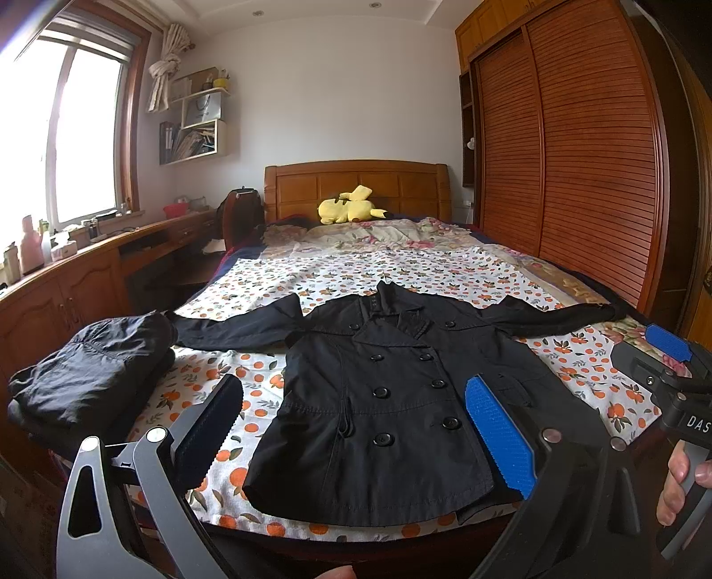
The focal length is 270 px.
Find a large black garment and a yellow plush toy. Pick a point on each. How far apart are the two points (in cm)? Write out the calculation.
Large black garment: at (372, 439), depth ≈ 33.0 cm
Yellow plush toy: at (352, 205), depth ≈ 187.8 cm
Gap across the image ≈ 85.7 cm
Depth gap = 187.8 - 33.0 = 154.8 cm
Total distance = sqrt(gap across the image^2 + depth gap^2) = sqrt(85.7^2 + 154.8^2) = 176.9 cm
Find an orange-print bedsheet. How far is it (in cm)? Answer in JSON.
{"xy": [478, 274], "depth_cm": 98.0}
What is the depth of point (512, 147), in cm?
124.1
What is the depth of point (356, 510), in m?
0.226
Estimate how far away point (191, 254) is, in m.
1.634
